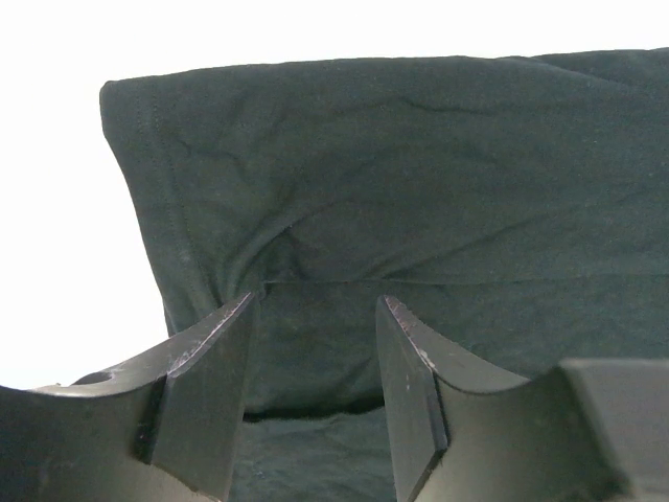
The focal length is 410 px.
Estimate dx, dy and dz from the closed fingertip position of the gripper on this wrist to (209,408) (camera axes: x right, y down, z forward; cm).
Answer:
(-2.3, 1.9, -5.4)

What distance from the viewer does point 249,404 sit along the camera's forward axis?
220 millimetres

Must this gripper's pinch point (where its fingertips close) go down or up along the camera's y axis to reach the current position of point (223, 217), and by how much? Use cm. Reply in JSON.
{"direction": "up", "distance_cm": 3.6}

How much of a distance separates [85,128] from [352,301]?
14.4 cm

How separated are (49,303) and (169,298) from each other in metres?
0.063

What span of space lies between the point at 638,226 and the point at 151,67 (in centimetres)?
23.4

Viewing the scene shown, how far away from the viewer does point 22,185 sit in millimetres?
182

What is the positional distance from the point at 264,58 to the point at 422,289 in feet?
0.417

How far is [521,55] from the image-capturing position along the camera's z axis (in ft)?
0.556

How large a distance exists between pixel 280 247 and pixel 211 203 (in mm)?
37

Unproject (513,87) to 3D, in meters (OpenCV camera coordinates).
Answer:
(0.078, -0.073, 0.173)

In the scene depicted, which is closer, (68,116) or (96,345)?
(68,116)

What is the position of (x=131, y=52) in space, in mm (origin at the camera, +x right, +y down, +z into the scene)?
(-82, -84, 166)

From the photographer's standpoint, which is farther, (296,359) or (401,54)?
(296,359)

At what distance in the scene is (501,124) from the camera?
0.178 metres

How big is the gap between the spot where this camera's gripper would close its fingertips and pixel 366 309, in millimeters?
61

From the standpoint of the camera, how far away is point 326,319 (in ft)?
0.679

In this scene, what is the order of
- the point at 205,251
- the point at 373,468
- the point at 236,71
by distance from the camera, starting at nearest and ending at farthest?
the point at 236,71 → the point at 205,251 → the point at 373,468

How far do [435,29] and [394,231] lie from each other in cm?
8.6

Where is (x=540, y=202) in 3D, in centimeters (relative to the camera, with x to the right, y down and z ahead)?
(9.9, -2.6, 19.0)

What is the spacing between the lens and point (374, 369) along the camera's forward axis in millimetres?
217

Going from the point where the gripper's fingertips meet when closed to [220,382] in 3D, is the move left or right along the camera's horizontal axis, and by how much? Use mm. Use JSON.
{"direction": "left", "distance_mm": 23}

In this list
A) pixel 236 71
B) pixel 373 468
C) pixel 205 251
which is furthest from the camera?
pixel 373 468

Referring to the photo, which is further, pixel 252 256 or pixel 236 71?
pixel 252 256

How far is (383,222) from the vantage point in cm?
19.1

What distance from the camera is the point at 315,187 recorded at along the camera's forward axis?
18.5 cm

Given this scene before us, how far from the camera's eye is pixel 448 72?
0.559 ft
